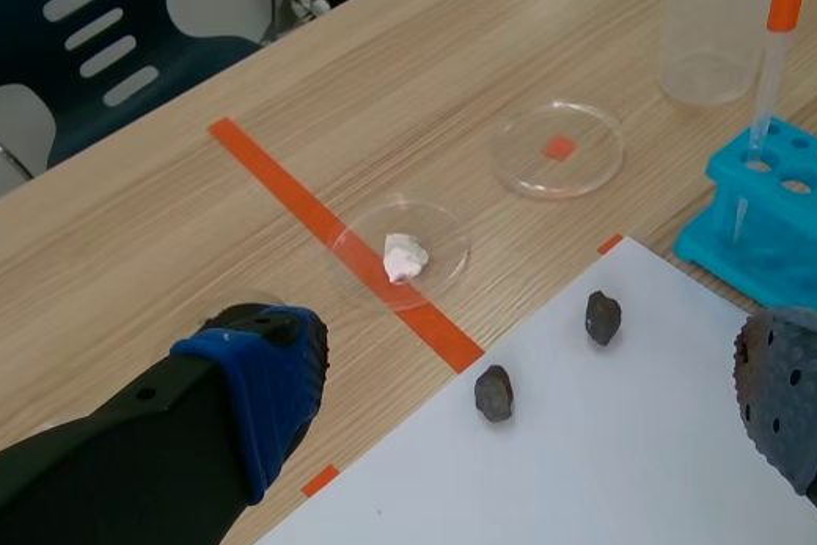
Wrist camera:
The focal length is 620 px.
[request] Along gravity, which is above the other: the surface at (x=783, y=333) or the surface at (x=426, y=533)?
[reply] surface at (x=783, y=333)
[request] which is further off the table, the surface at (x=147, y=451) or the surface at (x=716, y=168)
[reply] surface at (x=147, y=451)
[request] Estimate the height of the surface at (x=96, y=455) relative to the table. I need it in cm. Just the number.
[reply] 23.6
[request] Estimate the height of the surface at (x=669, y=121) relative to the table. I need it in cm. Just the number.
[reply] 0.0
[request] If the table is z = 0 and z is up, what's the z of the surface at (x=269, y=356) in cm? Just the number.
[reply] 21.5
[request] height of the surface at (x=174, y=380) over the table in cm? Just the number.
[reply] 22.6
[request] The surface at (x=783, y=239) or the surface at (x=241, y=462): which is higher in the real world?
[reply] surface at (x=241, y=462)
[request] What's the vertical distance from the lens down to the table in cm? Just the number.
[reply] 29.2
